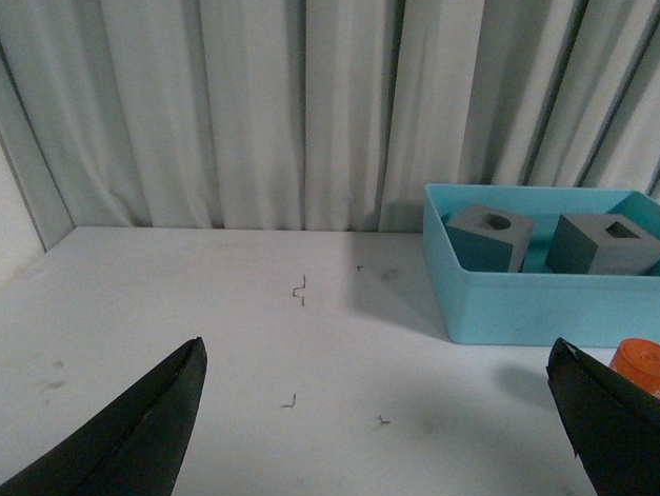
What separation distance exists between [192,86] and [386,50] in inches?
10.47

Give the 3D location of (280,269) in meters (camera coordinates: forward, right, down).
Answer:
(0.601, -0.070, 0.030)

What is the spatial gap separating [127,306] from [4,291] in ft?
0.58

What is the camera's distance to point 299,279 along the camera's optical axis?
22.81 inches

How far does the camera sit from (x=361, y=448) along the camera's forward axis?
36.3 centimetres

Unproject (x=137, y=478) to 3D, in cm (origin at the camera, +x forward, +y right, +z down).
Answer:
(7.2, -3.3, 4.0)

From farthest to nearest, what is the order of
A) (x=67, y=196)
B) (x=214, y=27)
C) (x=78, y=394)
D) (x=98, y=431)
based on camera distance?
(x=67, y=196) → (x=214, y=27) → (x=78, y=394) → (x=98, y=431)

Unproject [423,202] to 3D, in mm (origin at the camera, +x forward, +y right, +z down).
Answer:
(660, 147, -71)

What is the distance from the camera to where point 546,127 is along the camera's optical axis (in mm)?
611

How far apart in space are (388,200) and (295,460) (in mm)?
418

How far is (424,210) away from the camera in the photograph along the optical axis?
0.60 meters

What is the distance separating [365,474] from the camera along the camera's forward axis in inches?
13.47

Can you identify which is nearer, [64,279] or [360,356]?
[360,356]

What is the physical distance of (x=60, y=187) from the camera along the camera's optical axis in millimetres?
651

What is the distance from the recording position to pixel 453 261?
1.477 feet

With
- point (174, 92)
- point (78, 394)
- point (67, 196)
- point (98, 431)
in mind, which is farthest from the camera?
point (67, 196)

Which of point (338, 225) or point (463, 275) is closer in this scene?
point (463, 275)

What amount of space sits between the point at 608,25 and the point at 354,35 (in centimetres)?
31.6

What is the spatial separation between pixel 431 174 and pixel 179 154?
1.219 ft

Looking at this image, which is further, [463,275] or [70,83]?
[70,83]

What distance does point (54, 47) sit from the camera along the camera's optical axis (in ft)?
1.75

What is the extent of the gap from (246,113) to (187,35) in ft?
0.39

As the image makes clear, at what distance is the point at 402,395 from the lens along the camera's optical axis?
1.355ft
